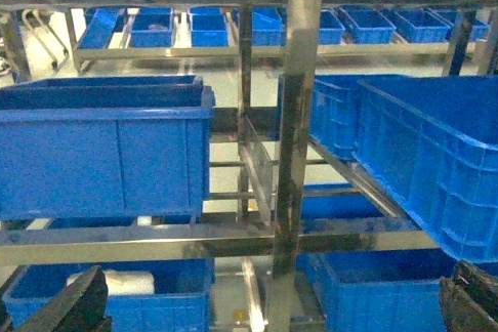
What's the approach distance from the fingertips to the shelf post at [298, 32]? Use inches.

16.5 inches.

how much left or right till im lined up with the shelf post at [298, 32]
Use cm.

5.8 centimeters right.

